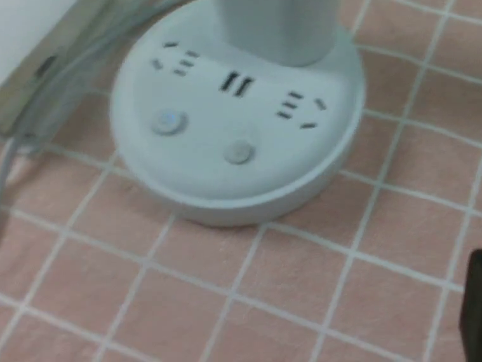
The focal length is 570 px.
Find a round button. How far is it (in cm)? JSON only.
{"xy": [169, 119], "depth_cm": 29.4}
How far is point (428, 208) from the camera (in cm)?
30.3
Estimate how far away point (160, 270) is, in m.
0.29
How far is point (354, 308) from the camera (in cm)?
28.1
